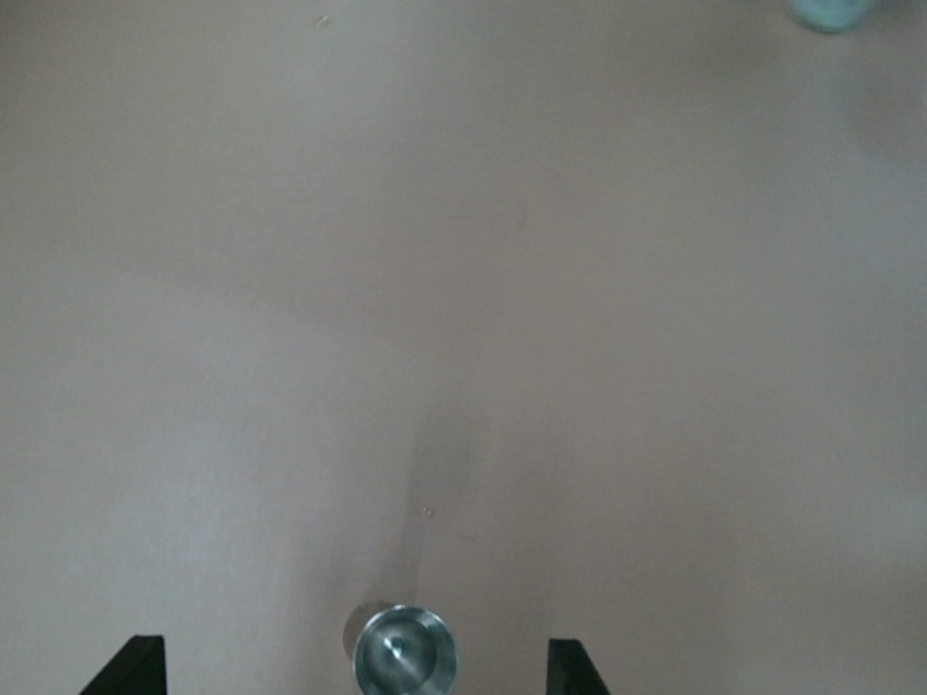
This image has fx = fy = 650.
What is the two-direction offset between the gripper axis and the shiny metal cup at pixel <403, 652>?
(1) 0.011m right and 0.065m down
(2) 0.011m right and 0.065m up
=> 1
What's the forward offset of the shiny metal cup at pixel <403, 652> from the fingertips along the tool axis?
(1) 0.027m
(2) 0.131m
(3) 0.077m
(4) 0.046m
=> 2
